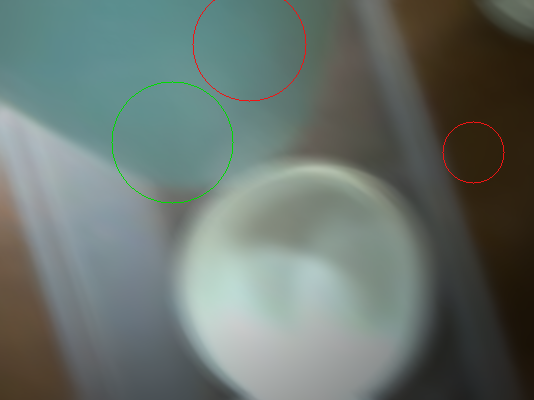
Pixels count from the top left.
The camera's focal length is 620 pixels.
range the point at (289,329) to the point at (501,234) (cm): 12.9
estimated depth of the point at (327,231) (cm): 33.6
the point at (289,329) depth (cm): 34.1
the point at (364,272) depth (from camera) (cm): 32.8
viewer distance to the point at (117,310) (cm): 41.0
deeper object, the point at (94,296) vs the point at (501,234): point at (94,296)
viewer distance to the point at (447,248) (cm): 34.6
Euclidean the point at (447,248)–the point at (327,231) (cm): 7.2
